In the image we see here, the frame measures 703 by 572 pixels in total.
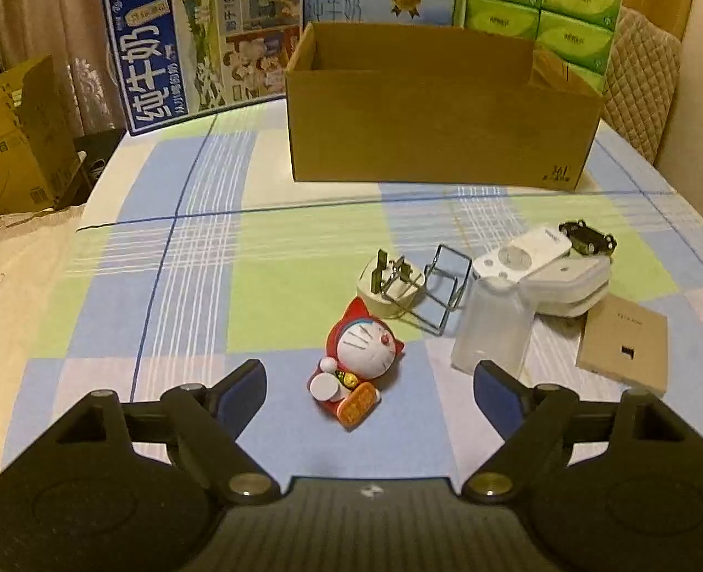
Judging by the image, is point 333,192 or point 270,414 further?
point 333,192

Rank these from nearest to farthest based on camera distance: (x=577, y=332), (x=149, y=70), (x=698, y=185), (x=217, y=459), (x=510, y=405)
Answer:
1. (x=217, y=459)
2. (x=510, y=405)
3. (x=577, y=332)
4. (x=149, y=70)
5. (x=698, y=185)

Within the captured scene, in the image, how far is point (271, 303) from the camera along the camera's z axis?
32.1 cm

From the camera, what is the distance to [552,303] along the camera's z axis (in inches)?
11.10

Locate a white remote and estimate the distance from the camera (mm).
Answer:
(525, 254), 339 mm

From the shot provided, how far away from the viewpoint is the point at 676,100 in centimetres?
74.6

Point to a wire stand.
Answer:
(445,287)

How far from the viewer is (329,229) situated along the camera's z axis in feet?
1.25

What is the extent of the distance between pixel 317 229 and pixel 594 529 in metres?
0.36

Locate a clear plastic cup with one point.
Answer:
[492, 336]

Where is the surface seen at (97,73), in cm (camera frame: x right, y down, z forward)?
(-104.1, -83.4, 125.6)

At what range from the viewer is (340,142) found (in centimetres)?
39.0

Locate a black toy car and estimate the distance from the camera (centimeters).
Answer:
(588, 237), 34.9 centimeters

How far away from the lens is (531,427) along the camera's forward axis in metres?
0.08

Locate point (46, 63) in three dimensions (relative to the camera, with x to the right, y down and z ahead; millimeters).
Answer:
(-858, -597, 771)

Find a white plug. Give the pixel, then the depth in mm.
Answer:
(387, 284), 304 mm

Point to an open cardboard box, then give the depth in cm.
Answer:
(437, 127), 37.4 cm

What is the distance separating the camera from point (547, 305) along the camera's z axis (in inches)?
11.29

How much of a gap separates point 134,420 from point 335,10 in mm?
630

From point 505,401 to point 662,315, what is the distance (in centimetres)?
29.8

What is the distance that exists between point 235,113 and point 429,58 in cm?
28.9

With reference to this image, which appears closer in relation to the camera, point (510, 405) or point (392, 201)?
point (510, 405)

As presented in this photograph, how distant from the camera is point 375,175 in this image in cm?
42.1
